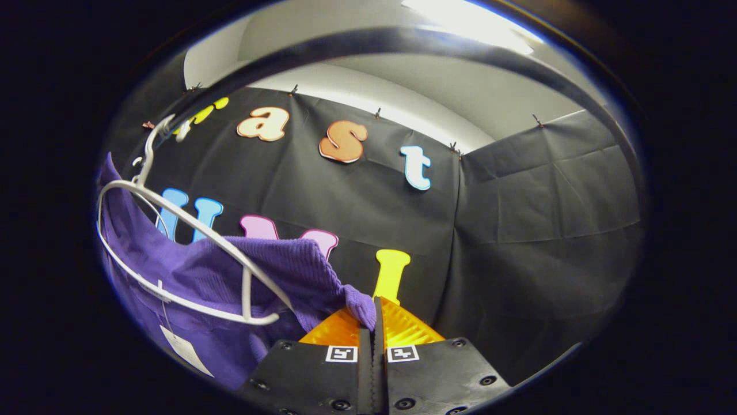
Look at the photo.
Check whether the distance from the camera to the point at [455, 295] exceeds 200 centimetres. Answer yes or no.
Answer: no
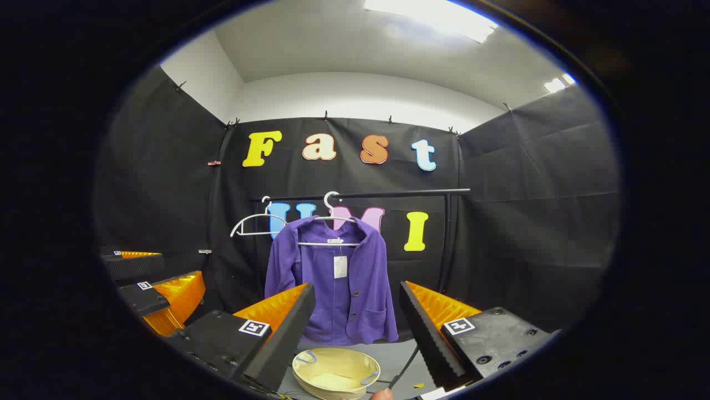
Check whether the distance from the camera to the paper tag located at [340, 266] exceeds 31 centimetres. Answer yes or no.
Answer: yes
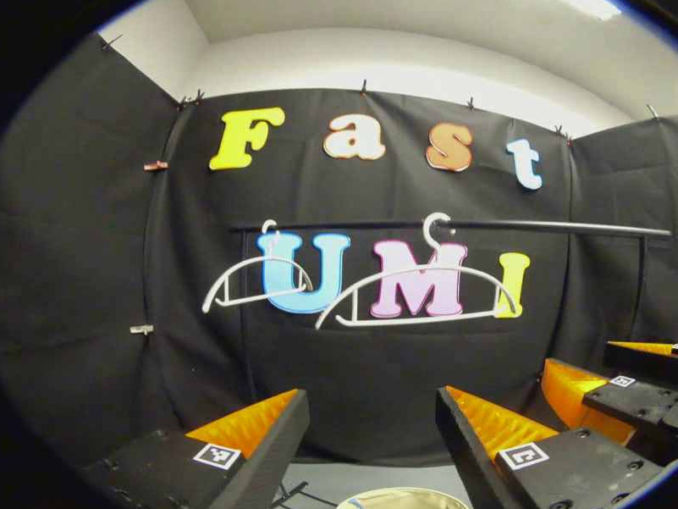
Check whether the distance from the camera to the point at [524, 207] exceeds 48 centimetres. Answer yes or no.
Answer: yes
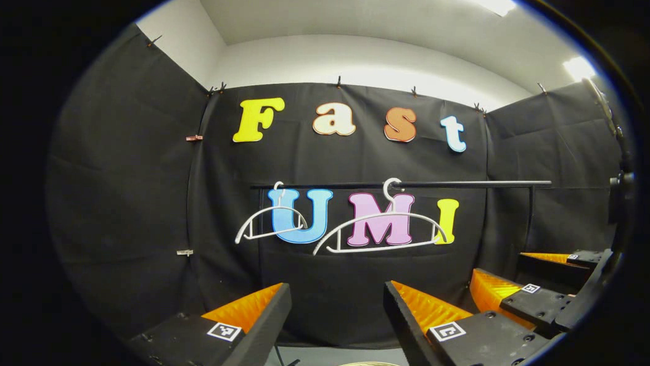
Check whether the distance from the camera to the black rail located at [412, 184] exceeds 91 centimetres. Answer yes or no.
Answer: no
